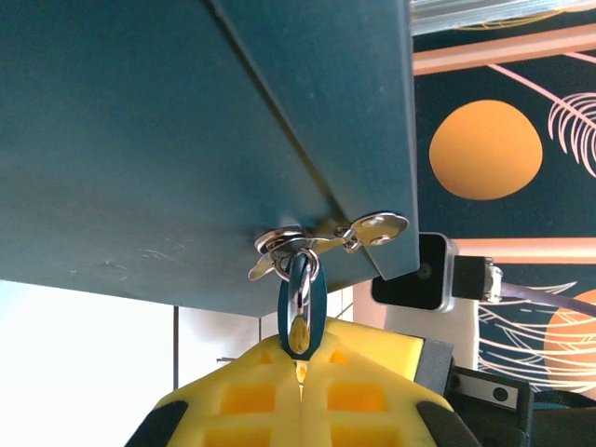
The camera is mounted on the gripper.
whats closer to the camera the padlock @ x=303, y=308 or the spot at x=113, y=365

The padlock @ x=303, y=308

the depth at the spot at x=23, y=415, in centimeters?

10.9 cm

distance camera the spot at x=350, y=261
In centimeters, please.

13.4 cm

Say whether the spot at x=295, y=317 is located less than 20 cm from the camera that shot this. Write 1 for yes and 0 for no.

1

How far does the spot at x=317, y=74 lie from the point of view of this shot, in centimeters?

4.3 cm

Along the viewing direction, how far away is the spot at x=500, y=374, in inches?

24.1 in

